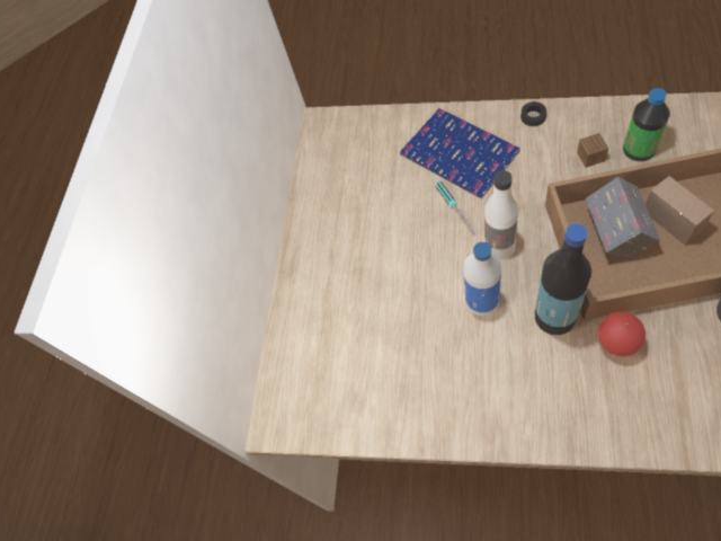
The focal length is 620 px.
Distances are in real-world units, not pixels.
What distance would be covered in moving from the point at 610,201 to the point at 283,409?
2.352ft

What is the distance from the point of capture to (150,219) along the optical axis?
2.660 ft

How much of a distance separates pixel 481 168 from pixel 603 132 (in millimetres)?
276

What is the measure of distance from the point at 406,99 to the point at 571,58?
67.3 cm

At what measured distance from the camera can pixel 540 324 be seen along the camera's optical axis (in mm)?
1115

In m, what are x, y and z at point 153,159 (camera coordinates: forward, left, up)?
(0.819, 0.266, 0.143)

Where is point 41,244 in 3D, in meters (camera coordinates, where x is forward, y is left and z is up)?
(2.422, 1.204, 0.100)

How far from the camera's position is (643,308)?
1113 millimetres

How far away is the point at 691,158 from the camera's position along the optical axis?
1.156 metres

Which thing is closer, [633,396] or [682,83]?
[633,396]

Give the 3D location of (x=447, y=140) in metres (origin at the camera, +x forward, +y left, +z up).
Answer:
(1.355, -0.192, 0.285)

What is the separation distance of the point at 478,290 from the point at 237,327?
1.385 ft

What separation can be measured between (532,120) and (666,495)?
1083mm

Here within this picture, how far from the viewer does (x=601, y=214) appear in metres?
1.147

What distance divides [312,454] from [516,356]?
403mm

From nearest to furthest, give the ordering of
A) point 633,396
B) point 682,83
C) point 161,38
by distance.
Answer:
point 161,38
point 633,396
point 682,83

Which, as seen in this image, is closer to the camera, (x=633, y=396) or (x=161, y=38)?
(x=161, y=38)

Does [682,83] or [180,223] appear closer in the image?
[180,223]

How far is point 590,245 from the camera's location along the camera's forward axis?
118.7 cm

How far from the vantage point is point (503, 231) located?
1.117 metres

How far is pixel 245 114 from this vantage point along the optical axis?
3.686 feet

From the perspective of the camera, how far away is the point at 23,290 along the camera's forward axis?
7.658ft

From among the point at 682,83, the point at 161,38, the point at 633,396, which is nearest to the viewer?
the point at 161,38
